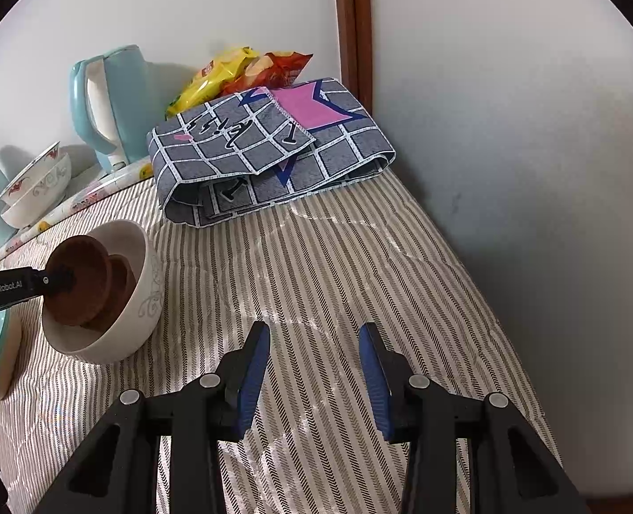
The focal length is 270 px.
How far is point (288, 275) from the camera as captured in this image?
215 millimetres

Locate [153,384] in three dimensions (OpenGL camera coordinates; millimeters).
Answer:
(-121, -94, -160)

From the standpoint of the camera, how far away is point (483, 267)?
1.106 ft

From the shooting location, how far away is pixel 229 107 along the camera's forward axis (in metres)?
0.29

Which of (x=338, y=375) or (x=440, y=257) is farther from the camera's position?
(x=440, y=257)

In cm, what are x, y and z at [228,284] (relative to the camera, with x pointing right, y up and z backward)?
(-7.2, -2.2, -21.4)

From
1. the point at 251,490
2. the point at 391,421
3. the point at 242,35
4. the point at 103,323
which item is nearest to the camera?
the point at 391,421

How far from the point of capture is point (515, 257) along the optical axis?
0.880 feet

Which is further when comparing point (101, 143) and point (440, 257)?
point (101, 143)

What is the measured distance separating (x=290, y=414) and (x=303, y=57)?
0.45m

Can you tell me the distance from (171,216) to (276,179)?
0.11 meters

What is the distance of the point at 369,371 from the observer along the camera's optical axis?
0.10m

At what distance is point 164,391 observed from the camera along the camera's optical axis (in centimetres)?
15.7

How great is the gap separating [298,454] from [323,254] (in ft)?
0.51

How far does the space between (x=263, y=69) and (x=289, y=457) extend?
1.335 ft

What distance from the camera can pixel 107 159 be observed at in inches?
12.45

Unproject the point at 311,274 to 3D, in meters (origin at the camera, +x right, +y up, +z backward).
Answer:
(-0.004, -0.014, -0.215)

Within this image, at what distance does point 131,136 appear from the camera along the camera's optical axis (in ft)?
1.02

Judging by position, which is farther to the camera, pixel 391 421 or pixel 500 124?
pixel 500 124

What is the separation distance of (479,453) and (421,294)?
15.3 centimetres

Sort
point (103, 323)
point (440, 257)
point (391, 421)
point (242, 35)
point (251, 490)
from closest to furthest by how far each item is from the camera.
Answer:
point (391, 421) → point (251, 490) → point (103, 323) → point (440, 257) → point (242, 35)

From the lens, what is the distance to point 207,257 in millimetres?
231

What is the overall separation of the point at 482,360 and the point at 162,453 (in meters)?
0.23
